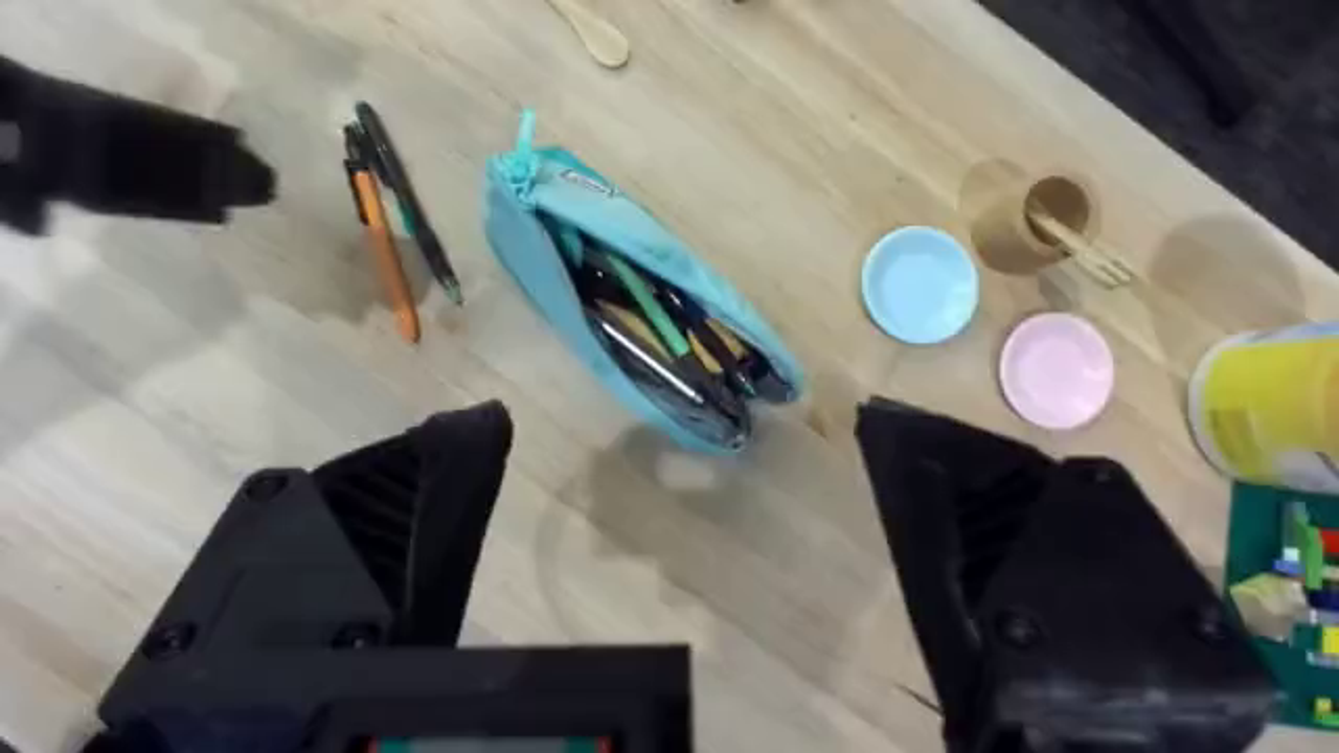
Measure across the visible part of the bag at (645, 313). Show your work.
Actual span ≈ 22.1 cm
Edge pixels: (490, 159), (752, 420)
Span in the image = √((752 − 490)² + (420 − 159)²) = 370 px
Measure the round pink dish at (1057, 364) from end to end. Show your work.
Actual span ≈ 7.8 cm
Edge pixels: (1057, 314), (1057, 429)
Span in the image = 429 − 314 = 115 px
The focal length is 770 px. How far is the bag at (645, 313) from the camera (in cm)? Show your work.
Distance = focal length × actual span ÷ span in the image = 770 × 22.1 ÷ 370 = 46.0 cm
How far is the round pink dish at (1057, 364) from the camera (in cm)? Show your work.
Distance = focal length × actual span ÷ span in the image = 770 × 7.8 ÷ 115 = 52.2 cm
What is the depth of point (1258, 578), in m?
0.516
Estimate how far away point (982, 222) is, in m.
0.514
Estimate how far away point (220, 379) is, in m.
0.491
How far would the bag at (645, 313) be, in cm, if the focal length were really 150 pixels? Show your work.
Distance = focal length × actual span ÷ span in the image = 150 × 22.1 ÷ 370 = 9.0 cm
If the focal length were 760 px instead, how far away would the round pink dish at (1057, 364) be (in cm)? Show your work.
Distance = focal length × actual span ÷ span in the image = 760 × 7.8 ÷ 115 = 51.5 cm
